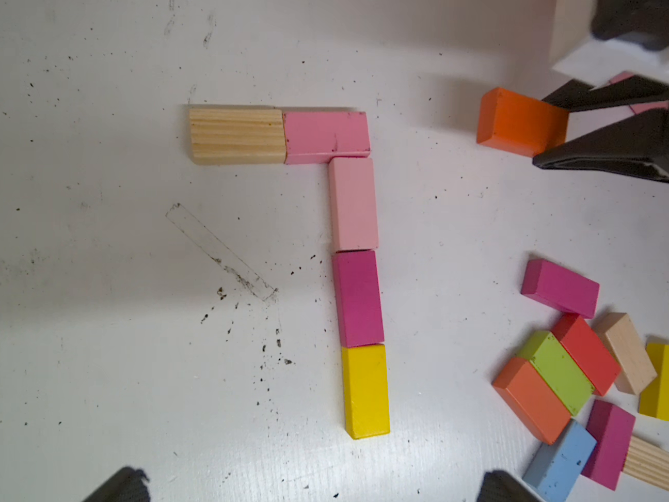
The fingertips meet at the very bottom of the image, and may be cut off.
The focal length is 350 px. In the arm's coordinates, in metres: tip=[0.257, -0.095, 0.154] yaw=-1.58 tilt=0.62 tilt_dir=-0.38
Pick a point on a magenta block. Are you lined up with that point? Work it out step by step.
Magenta block: pixel (357, 298)
Where the gripper would land if lowered vertically: (262, 392)
Error right in the picture ≈ 0.063 m
Error up in the picture ≈ 0.059 m
Picture right, in the arm's axes = (cos(yaw), sin(yaw)) = (cos(-1.58), sin(-1.58)) = (-0.009, -1.000)
Picture up, in the arm's axes = (-sin(yaw), cos(yaw)) = (1.000, -0.009)
Move = error right * picture right + error up * picture up = 0.063 * (-0.009, -1.000) + 0.059 * (1.000, -0.009) = (0.058, -0.064) m
Goal = tip + move = (0.257, -0.095) + (0.058, -0.064) = (0.315, -0.159) m
Distance to move = sqrt(0.058^2 + (-0.064)^2) = 0.086 m
Lined up (within 0.02 m)? 0.086 >= 0.02, so no
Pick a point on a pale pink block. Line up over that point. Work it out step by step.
Pale pink block: pixel (353, 204)
Where the gripper would land if lowered vertically: (262, 392)
Error right in the picture ≈ 0.060 m
Error up in the picture ≈ 0.121 m
Picture right, in the arm's axes = (cos(yaw), sin(yaw)) = (cos(-1.58), sin(-1.58)) = (-0.009, -1.000)
Picture up, in the arm's axes = (-sin(yaw), cos(yaw)) = (1.000, -0.009)
Move = error right * picture right + error up * picture up = 0.060 * (-0.009, -1.000) + 0.121 * (1.000, -0.009) = (0.120, -0.061) m
Goal = tip + move = (0.257, -0.095) + (0.120, -0.061) = (0.377, -0.156) m
Distance to move = sqrt(0.120^2 + (-0.061)^2) = 0.135 m
Lined up before moving (within 0.02 m)? 0.135 >= 0.02, so no
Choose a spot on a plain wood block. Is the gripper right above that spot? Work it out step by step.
Plain wood block: pixel (237, 137)
Where the gripper would land if lowered vertically: (262, 392)
Error right in the picture ≈ -0.019 m
Error up in the picture ≈ 0.156 m
Picture right, in the arm's axes = (cos(yaw), sin(yaw)) = (cos(-1.58), sin(-1.58)) = (-0.009, -1.000)
Picture up, in the arm's axes = (-sin(yaw), cos(yaw)) = (1.000, -0.009)
Move = error right * picture right + error up * picture up = -0.019 * (-0.009, -1.000) + 0.156 * (1.000, -0.009) = (0.156, 0.018) m
Goal = tip + move = (0.257, -0.095) + (0.156, 0.018) = (0.413, -0.077) m
Distance to move = sqrt(0.156^2 + 0.018^2) = 0.157 m
Lined up (within 0.02 m)? 0.157 >= 0.02, so no
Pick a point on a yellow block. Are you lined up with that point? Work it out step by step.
Yellow block: pixel (365, 390)
Where the gripper would land if lowered vertically: (262, 392)
Error right in the picture ≈ 0.068 m
Error up in the picture ≈ 0.001 m
Picture right, in the arm's axes = (cos(yaw), sin(yaw)) = (cos(-1.58), sin(-1.58)) = (-0.009, -1.000)
Picture up, in the arm's axes = (-sin(yaw), cos(yaw)) = (1.000, -0.009)
Move = error right * picture right + error up * picture up = 0.068 * (-0.009, -1.000) + 0.001 * (1.000, -0.009) = (0.000, -0.068) m
Goal = tip + move = (0.257, -0.095) + (0.000, -0.068) = (0.257, -0.163) m
Distance to move = sqrt(0.000^2 + (-0.068)^2) = 0.068 m
Lined up (within 0.02 m)? 0.068 >= 0.02, so no
